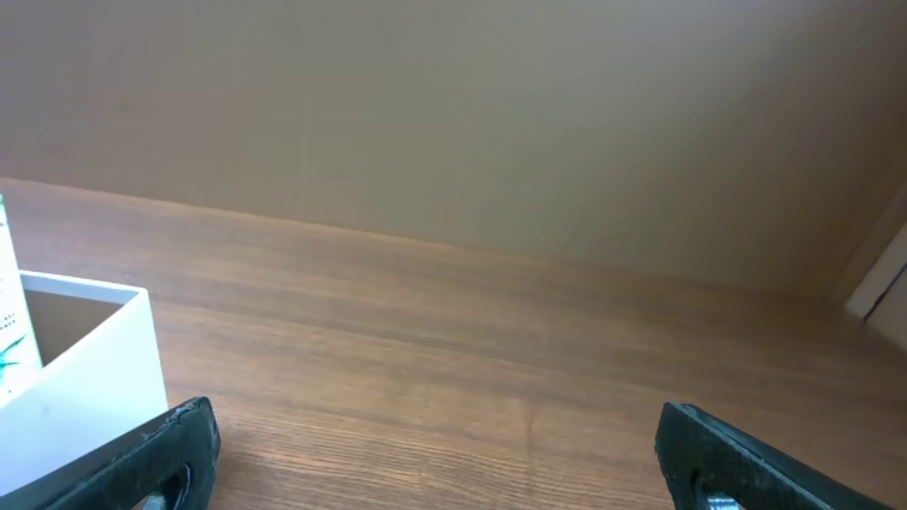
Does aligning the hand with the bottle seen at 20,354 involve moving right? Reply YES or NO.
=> NO
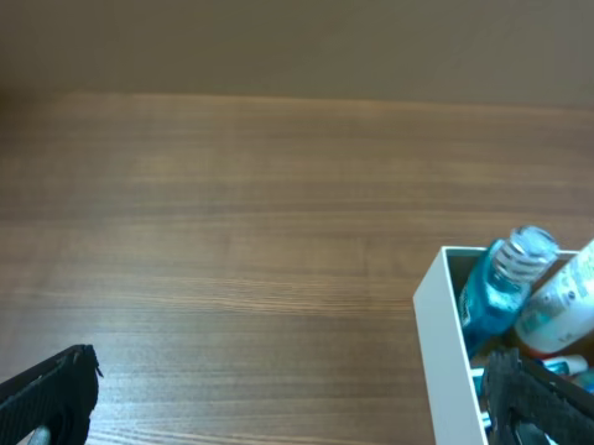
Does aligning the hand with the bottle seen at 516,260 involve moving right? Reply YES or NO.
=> YES
